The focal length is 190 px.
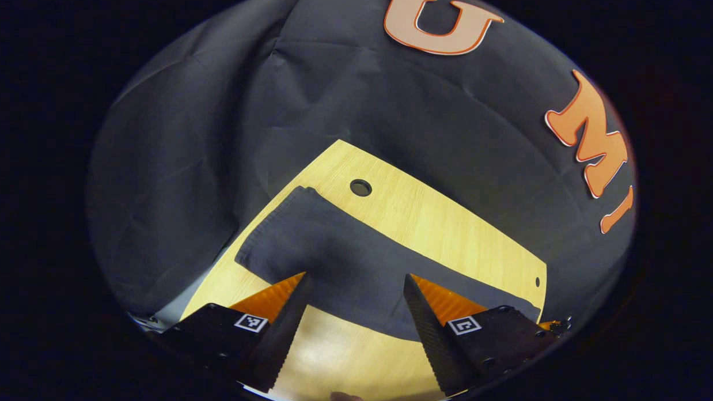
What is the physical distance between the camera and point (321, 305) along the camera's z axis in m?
0.260

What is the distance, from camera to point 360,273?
12.30 inches

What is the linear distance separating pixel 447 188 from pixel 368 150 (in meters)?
0.289

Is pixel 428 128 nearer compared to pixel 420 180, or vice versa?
pixel 428 128

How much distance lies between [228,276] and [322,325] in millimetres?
188

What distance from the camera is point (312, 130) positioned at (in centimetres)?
59.2

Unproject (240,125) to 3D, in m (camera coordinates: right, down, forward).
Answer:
(-0.400, -0.294, 0.494)

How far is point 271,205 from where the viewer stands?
0.344 m

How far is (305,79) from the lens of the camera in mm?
441

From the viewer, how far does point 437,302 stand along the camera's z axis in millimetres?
94

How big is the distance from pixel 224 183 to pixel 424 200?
73.4cm

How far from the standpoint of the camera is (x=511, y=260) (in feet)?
1.421

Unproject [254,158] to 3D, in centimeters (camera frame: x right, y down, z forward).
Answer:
(-39.9, -18.8, 62.4)

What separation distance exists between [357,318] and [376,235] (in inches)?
7.56

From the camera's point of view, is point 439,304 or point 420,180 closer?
point 439,304

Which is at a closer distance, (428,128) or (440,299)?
(440,299)

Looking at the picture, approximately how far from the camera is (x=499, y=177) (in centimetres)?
38.0

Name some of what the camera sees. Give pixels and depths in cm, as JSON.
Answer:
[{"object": "jeans", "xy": [337, 256], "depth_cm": 32.0}]
